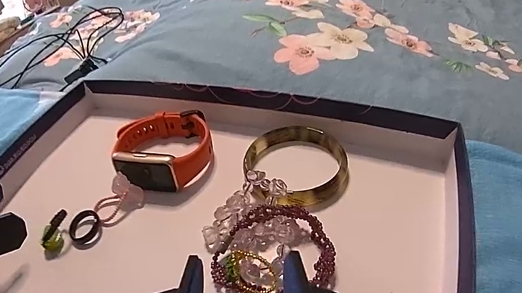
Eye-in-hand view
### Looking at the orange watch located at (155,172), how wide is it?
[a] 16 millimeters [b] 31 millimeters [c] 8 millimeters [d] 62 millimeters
d

